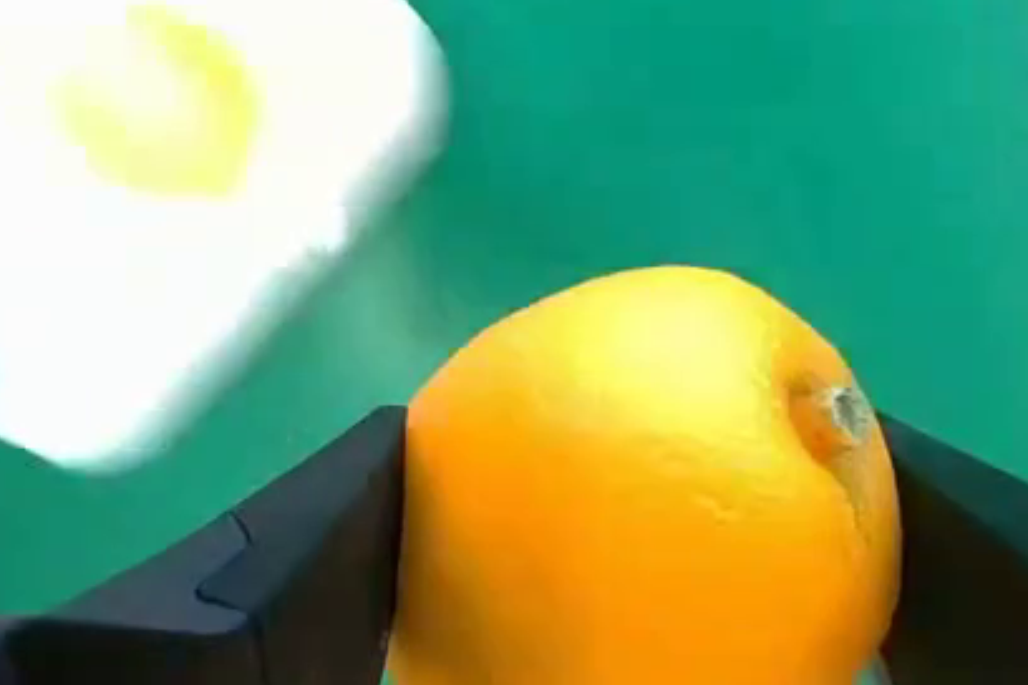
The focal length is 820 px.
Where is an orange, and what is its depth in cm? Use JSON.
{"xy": [651, 532], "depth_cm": 7.8}
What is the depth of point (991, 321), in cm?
28.5
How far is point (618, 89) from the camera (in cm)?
26.7
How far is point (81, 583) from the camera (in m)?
0.28
